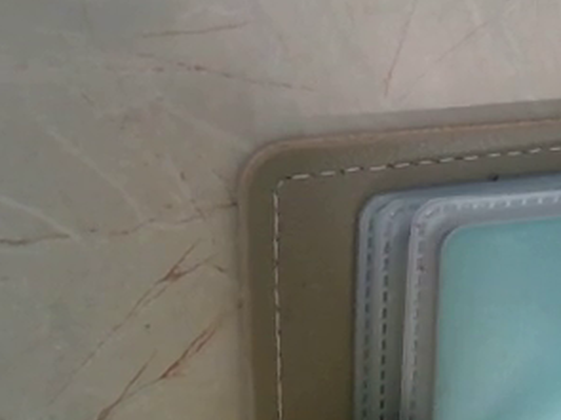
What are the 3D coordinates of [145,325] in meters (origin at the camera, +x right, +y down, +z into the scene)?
(-0.015, 0.013, 0.086)

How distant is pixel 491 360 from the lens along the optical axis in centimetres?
9.1

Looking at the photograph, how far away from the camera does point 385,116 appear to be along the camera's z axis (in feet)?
0.279

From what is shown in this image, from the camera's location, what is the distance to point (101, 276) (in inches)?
3.24

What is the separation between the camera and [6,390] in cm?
8.4

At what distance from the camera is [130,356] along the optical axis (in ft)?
0.283

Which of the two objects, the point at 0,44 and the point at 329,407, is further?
the point at 329,407

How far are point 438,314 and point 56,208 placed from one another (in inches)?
1.72

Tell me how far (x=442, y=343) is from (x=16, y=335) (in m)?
0.047

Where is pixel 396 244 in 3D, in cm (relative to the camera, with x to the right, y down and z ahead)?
(1.4, 0.4, 8.6)

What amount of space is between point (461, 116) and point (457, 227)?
0.014 metres

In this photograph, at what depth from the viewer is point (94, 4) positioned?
2.85 inches

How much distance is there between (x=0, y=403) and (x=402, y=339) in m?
0.044

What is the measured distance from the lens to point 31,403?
0.085 m

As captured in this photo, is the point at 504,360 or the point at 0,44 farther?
the point at 504,360

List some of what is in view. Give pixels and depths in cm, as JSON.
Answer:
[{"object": "card holder", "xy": [310, 312], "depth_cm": 9.0}]

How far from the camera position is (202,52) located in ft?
0.252
